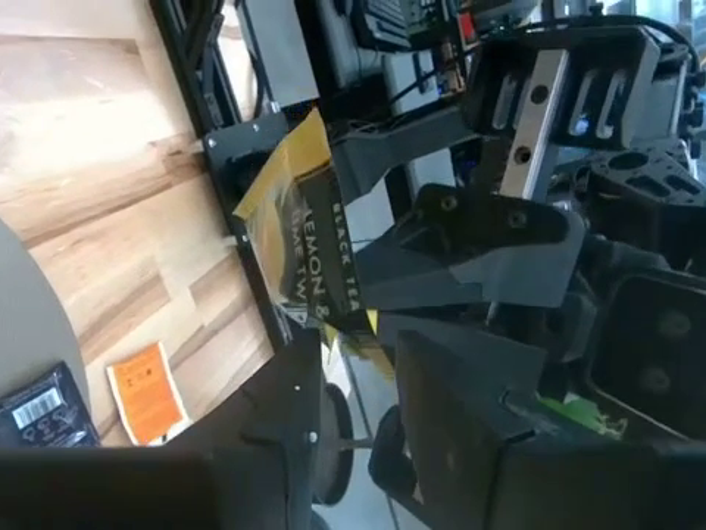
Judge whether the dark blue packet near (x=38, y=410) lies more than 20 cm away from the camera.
yes
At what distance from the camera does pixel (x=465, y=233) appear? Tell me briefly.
About 16.2 cm.
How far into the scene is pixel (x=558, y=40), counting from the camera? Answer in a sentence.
The camera is 15.8 cm from pixel (x=558, y=40).
